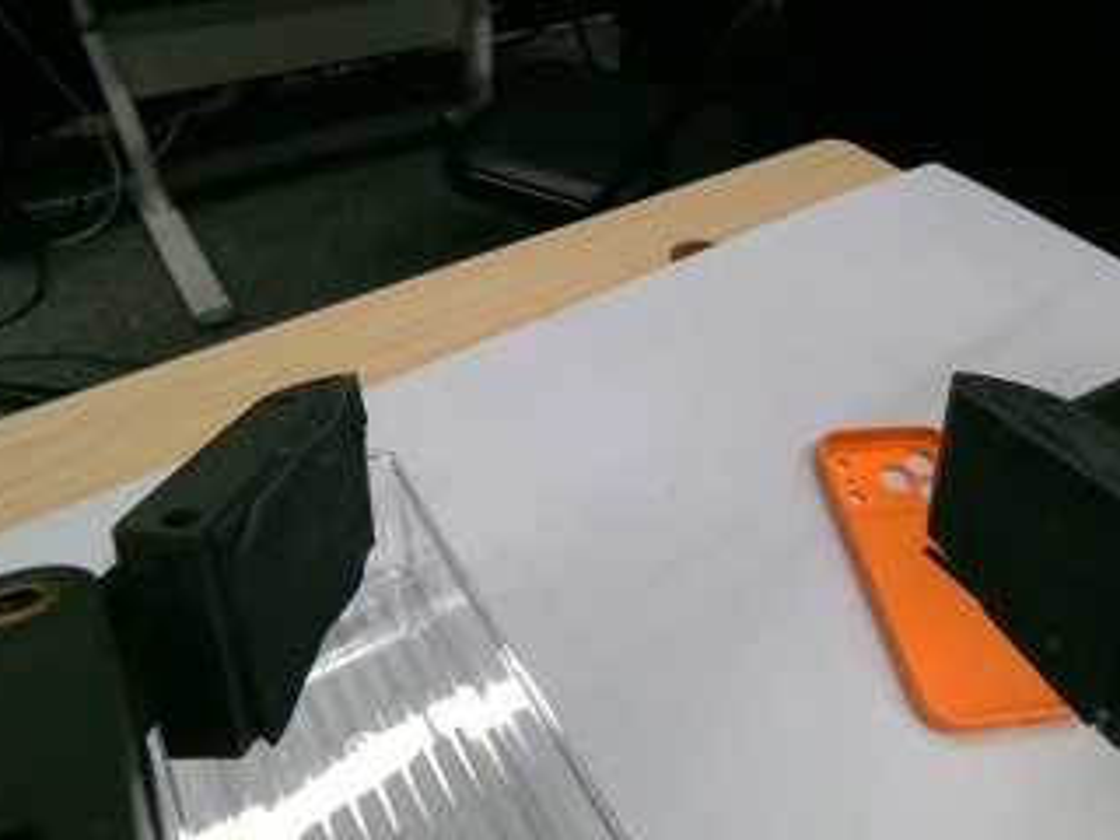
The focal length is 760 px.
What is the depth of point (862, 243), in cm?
53.7
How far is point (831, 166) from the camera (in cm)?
65.9
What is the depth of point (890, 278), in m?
0.51
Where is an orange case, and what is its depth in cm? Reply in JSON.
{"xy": [974, 687], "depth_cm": 31.4}
